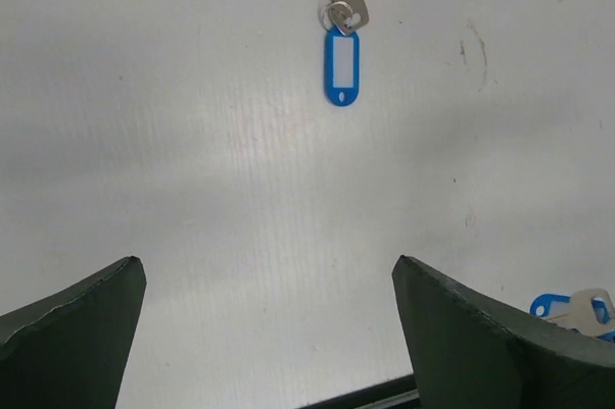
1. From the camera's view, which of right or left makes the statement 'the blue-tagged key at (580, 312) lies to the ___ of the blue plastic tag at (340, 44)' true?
right
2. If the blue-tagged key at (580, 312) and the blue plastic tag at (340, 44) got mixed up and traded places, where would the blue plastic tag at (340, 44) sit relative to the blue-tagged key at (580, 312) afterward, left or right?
right
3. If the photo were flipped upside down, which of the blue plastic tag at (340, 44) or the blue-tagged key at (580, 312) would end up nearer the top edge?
the blue-tagged key
